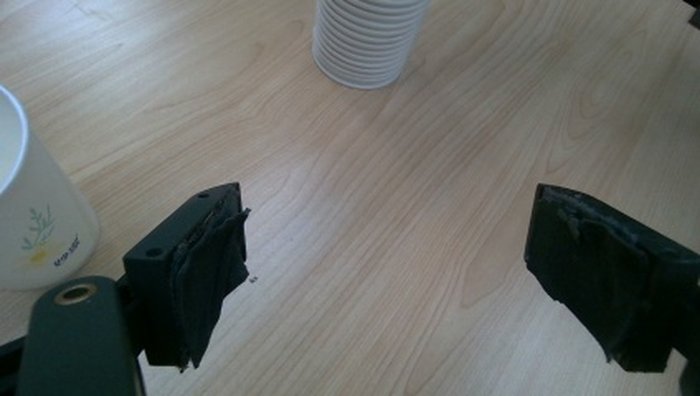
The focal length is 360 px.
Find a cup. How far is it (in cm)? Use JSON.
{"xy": [365, 28], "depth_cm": 22.1}
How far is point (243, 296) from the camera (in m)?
0.188
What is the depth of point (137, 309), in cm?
6.6
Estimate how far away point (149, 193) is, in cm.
20.3
